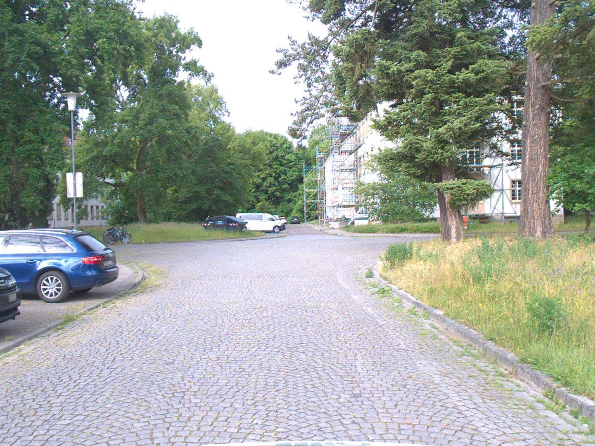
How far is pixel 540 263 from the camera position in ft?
39.0

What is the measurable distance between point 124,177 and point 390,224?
120 feet

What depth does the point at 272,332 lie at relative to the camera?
26.5 feet

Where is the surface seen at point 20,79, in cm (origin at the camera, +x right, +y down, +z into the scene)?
(-1183, -586, 2552)

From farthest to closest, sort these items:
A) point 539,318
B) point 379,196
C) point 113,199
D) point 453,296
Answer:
point 113,199 > point 379,196 > point 453,296 > point 539,318

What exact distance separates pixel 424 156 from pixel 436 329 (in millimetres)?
11653

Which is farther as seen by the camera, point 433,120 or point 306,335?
point 433,120

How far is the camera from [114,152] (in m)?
59.1

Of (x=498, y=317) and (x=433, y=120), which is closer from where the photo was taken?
(x=498, y=317)

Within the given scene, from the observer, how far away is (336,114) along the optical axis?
2497 centimetres

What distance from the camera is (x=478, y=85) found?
1943 cm

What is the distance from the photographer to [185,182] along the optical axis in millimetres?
75772

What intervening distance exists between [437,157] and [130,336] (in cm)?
1351

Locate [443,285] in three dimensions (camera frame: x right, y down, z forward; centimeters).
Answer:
(270, 111, 1115)

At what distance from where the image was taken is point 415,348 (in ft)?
23.7

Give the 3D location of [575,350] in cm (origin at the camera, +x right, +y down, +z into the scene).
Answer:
(270, 118, 587)

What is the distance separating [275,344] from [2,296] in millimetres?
4309

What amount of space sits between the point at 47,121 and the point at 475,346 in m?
24.4

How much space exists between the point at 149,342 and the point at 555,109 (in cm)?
1980

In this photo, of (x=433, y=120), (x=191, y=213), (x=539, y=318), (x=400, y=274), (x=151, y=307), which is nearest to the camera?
(x=539, y=318)

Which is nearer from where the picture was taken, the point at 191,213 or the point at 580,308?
the point at 580,308

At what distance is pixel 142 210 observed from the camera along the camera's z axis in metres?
63.5

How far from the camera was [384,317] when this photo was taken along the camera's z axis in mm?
9377
